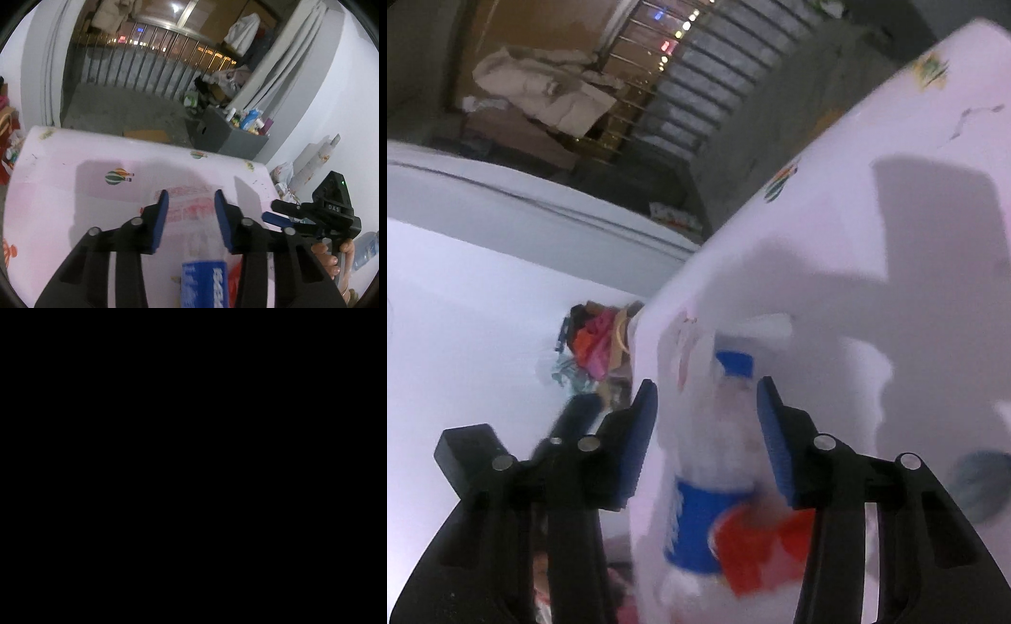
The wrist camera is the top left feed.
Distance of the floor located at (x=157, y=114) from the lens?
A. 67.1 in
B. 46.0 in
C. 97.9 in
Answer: A. 67.1 in
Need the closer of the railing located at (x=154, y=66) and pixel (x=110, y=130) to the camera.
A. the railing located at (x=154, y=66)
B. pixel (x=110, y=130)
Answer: B. pixel (x=110, y=130)
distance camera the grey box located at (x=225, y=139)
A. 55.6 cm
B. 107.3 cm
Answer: B. 107.3 cm
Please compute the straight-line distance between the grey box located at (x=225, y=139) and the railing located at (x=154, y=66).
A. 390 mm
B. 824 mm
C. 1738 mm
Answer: C. 1738 mm
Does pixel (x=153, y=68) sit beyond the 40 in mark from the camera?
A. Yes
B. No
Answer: A. Yes
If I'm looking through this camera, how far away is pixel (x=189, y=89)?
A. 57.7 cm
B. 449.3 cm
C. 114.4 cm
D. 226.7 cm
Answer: D. 226.7 cm
